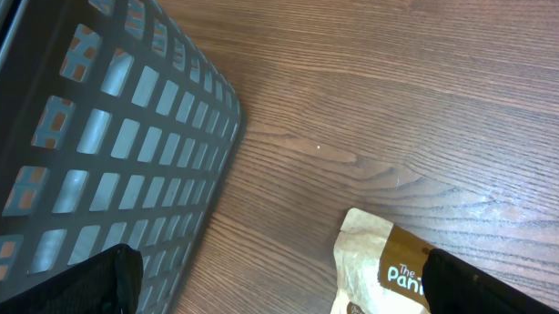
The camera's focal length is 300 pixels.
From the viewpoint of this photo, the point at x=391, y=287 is 0.25m away.
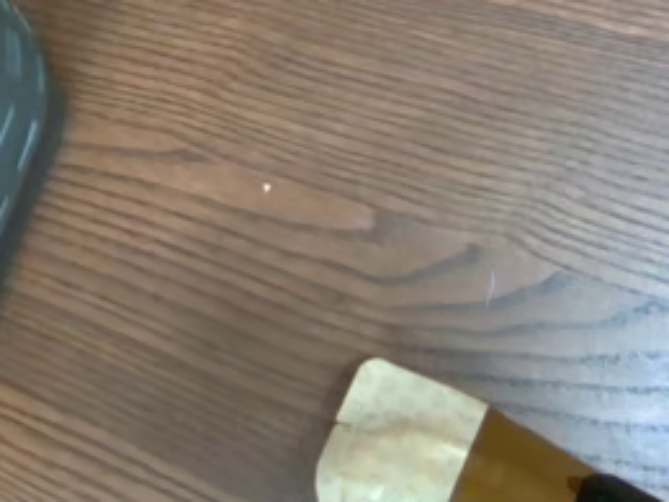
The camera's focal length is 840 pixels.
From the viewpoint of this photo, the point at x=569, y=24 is 0.33m away.
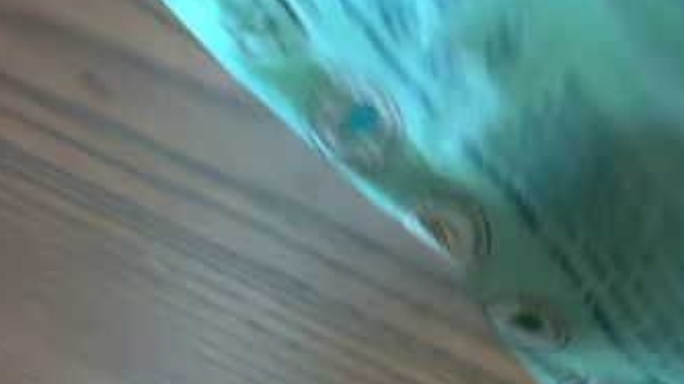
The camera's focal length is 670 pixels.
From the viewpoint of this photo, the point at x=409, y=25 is 0.09m away.
